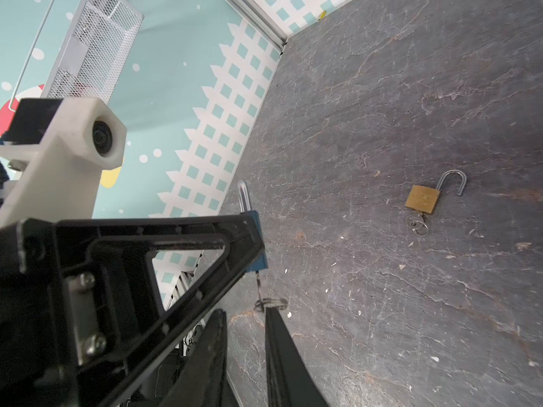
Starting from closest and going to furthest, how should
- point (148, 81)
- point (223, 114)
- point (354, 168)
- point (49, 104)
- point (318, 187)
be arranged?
1. point (49, 104)
2. point (354, 168)
3. point (318, 187)
4. point (148, 81)
5. point (223, 114)

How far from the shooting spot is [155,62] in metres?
0.526

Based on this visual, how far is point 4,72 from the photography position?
0.376 metres

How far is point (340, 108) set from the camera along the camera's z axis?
40.1 cm

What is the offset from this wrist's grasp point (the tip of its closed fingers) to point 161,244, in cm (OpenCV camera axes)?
(-3.6, -3.0, 0.0)

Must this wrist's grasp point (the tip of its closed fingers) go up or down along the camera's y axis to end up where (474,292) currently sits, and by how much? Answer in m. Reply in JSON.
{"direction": "down", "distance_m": 0.023}

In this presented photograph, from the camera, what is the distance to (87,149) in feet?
0.359

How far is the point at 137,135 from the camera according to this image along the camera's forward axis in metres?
0.535

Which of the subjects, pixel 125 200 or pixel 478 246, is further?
pixel 125 200

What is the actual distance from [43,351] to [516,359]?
0.942 ft

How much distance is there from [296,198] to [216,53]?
1.539 feet

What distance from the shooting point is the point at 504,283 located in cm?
20.8

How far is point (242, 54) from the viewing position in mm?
648

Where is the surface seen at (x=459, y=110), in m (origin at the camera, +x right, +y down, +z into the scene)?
(0.201, -0.096, 0.269)

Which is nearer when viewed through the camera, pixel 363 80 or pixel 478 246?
pixel 478 246

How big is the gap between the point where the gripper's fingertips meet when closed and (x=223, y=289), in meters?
0.018

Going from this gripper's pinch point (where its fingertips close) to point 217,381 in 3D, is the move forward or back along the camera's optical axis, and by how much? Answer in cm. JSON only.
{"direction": "back", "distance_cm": 2.7}

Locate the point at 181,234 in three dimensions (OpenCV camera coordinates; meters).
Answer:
(-0.038, 0.012, 0.092)

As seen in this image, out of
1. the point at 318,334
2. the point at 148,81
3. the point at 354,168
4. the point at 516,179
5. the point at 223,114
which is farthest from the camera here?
the point at 223,114

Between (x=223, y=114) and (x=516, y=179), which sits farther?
(x=223, y=114)

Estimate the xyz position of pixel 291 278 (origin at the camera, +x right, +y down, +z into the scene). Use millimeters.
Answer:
(28, 109, 366)

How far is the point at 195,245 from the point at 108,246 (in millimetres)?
35

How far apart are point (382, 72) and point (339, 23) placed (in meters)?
0.201

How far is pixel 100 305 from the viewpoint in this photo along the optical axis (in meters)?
0.082

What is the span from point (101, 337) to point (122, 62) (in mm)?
469

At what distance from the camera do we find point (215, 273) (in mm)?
91

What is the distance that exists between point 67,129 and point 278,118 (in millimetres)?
477
